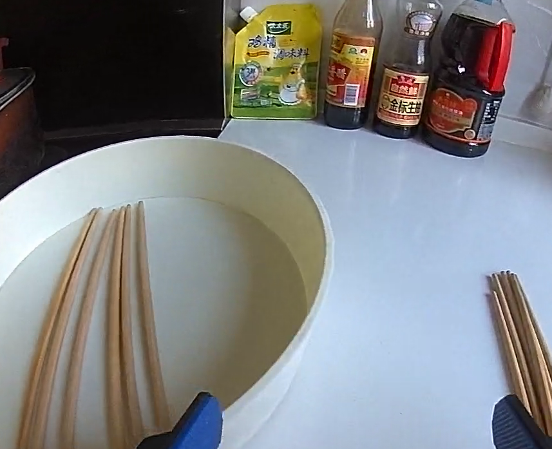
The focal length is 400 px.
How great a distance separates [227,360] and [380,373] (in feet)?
0.328

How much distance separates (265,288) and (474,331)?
6.29 inches

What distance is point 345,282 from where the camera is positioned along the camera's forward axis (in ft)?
1.004

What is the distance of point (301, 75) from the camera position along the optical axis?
547mm

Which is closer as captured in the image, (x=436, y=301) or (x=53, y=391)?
(x=53, y=391)

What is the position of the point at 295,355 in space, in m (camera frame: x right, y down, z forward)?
(0.008, 0.057, 0.165)

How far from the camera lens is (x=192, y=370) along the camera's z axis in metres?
0.219

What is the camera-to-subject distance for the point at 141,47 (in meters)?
0.501

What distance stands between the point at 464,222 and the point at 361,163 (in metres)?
0.145

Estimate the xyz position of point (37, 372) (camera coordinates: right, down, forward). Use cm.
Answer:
(-16.0, 8.4, 21.0)

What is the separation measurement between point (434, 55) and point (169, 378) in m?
0.488

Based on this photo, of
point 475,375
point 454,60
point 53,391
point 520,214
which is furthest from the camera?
point 454,60

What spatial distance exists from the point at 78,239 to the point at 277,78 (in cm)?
36.4

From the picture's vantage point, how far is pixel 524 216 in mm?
386

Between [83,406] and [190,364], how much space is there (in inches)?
2.90

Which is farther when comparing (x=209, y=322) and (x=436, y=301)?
(x=436, y=301)

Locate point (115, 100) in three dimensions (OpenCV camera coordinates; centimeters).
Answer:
(-25.1, -19.6, 55.4)

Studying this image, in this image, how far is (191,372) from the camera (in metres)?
0.218

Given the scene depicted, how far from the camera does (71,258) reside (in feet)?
0.966

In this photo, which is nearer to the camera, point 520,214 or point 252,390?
point 252,390

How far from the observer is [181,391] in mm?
207

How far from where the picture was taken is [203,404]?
0.101 meters

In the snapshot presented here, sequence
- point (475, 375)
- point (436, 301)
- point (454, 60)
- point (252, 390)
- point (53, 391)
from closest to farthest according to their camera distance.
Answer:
1. point (252, 390)
2. point (53, 391)
3. point (475, 375)
4. point (436, 301)
5. point (454, 60)
